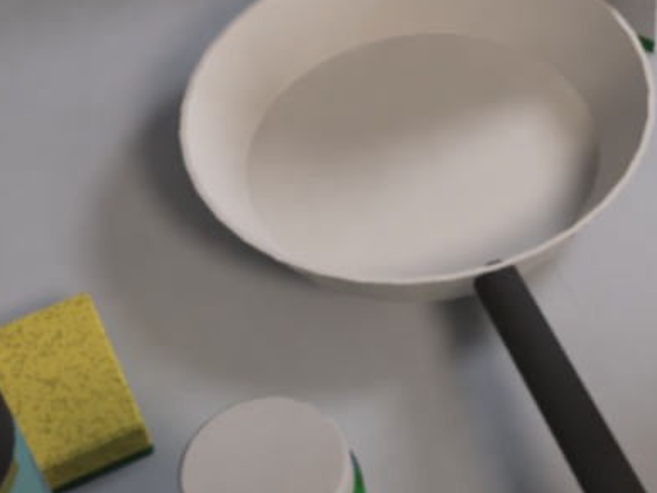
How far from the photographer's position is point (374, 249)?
755mm

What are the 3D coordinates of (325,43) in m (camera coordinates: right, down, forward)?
(-0.002, -0.114, 0.845)

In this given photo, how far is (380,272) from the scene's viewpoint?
0.74 meters

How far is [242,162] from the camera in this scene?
2.625 ft

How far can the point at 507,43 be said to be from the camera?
2.748 ft

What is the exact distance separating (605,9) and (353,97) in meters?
0.14

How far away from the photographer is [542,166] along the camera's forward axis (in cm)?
77.6

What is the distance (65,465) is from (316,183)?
0.20 metres

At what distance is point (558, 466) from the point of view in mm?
667

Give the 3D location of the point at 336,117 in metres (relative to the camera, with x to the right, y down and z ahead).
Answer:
(0.005, -0.070, 0.818)

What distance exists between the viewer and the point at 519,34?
0.83m

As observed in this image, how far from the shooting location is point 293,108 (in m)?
0.83
